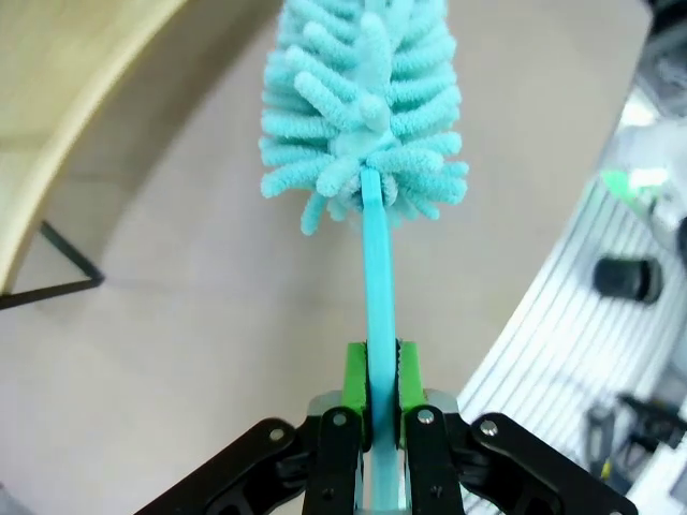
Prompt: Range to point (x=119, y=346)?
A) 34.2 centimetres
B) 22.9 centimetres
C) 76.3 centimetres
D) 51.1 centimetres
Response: A) 34.2 centimetres

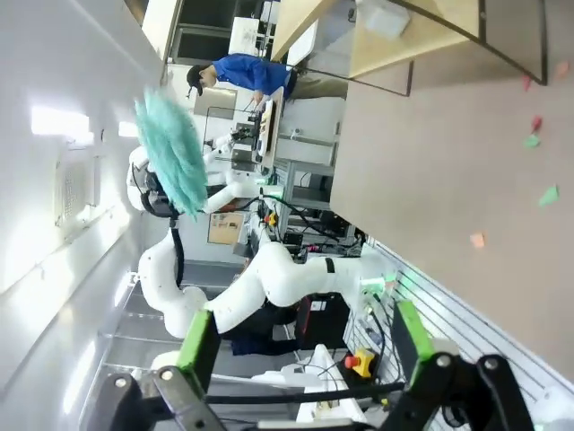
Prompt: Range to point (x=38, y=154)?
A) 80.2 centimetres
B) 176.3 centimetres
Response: B) 176.3 centimetres

